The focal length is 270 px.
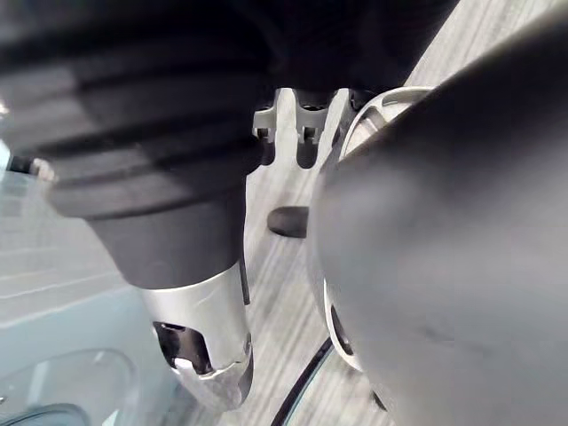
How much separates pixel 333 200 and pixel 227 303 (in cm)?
4.1

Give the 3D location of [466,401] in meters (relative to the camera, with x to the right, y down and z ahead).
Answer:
(0.036, 0.034, 0.050)

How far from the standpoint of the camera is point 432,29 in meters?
0.063

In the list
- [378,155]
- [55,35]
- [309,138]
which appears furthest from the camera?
[309,138]

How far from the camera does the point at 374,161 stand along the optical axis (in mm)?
62

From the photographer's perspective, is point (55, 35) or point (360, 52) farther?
point (360, 52)

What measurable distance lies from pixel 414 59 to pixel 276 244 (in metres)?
0.535

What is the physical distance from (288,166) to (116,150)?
0.558m

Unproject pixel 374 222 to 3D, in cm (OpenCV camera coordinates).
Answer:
(2.3, 0.0, 6.3)

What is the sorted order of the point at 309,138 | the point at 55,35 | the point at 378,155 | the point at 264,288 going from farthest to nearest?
the point at 264,288 → the point at 309,138 → the point at 378,155 → the point at 55,35

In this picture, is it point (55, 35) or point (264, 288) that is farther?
point (264, 288)

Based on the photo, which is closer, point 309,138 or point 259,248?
point 309,138

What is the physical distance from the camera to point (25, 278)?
241mm

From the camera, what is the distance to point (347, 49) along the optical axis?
0.063m

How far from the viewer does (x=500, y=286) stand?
4.2 centimetres

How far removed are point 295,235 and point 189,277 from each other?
1.734 feet

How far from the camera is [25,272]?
0.822 ft

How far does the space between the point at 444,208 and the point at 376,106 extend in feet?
0.174

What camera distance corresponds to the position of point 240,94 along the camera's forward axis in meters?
0.049

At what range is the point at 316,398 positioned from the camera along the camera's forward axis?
590mm

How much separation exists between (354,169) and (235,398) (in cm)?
7.5

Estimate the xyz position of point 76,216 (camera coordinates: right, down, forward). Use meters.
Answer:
(-0.038, -0.001, 0.051)

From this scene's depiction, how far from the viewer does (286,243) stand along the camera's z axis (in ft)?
1.952
